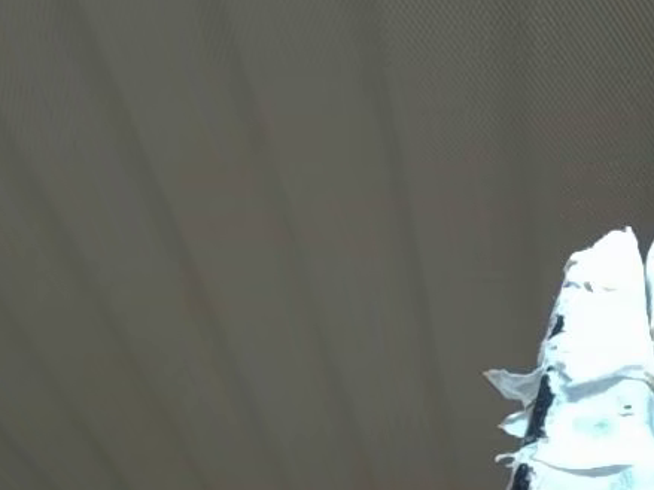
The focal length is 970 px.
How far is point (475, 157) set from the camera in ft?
1.090

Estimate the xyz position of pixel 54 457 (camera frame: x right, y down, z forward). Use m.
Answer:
(-0.139, 0.114, 0.552)

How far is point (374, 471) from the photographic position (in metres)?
0.495

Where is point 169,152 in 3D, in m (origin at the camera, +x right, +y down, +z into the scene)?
(-0.052, -0.031, 0.367)

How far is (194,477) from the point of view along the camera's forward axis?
53.6cm

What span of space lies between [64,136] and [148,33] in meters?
0.062

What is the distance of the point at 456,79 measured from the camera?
312 mm

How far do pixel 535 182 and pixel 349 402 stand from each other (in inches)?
6.49

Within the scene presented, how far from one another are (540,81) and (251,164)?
0.110 metres

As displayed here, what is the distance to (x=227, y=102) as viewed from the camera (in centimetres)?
34.3

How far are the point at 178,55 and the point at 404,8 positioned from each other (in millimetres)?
78

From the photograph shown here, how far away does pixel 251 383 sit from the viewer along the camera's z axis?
461 millimetres

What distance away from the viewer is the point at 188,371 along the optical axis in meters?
0.464

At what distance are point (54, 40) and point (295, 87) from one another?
0.077 m

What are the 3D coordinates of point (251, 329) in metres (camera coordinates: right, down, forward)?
(-0.030, 0.037, 0.431)

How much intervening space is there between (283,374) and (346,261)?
3.42 inches

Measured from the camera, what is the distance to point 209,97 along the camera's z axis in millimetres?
344

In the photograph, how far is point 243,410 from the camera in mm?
480
